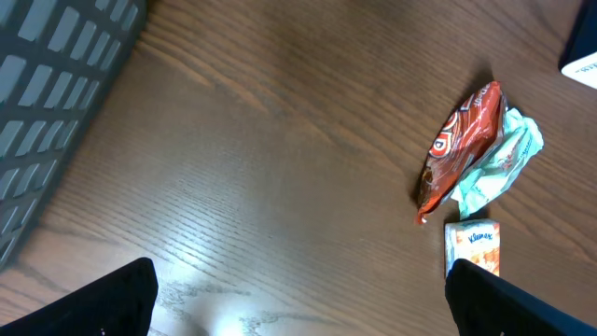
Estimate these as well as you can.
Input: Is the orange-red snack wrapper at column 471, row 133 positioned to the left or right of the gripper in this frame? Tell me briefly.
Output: Right for the orange-red snack wrapper at column 471, row 133.
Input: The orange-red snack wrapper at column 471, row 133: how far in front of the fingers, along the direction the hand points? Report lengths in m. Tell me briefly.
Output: That'd be 0.225 meters.
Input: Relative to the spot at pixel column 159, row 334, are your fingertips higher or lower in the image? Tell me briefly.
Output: The fingertips are higher in the image.
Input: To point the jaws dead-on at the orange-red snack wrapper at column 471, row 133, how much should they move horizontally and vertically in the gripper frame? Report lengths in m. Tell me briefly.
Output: Go 0.176 meters right and 0.032 meters down.
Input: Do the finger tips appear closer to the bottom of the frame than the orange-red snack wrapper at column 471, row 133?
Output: Yes.
